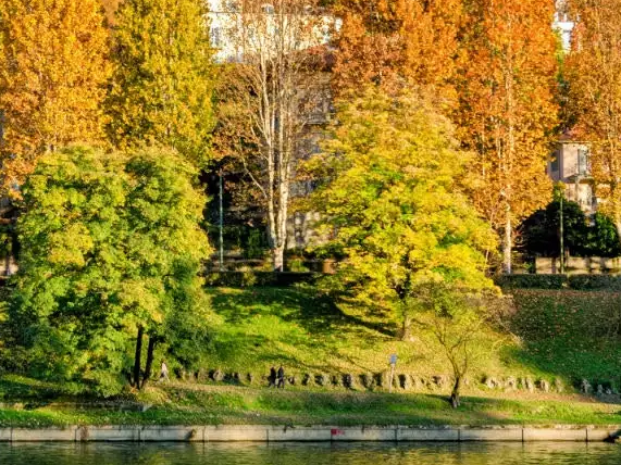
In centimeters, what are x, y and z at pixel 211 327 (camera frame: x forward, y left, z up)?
(6502, 424, -408)

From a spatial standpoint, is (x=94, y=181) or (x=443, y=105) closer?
(x=94, y=181)

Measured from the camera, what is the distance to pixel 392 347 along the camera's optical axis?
2882 inches

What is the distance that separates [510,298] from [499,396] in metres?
8.37

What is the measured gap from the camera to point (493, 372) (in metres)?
71.2

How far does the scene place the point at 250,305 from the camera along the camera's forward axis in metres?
76.0

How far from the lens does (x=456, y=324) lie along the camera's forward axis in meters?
72.6

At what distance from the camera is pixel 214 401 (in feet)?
212

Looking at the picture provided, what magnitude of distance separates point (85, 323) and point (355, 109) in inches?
791

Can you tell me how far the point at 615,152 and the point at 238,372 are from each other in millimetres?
25356

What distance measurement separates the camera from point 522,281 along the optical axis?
260ft

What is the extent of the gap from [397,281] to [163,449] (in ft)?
57.5

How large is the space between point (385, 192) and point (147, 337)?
13907 mm

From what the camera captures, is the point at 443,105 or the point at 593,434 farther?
the point at 443,105

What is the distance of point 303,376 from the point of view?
68.6m

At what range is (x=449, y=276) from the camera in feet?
234

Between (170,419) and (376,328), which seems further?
(376,328)

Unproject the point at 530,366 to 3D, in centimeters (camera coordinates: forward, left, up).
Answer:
(7215, -998, -617)

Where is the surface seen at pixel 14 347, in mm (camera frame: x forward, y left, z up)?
(66254, 13055, -5121)

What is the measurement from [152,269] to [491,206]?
2415 centimetres

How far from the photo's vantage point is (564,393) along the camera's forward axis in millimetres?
69955
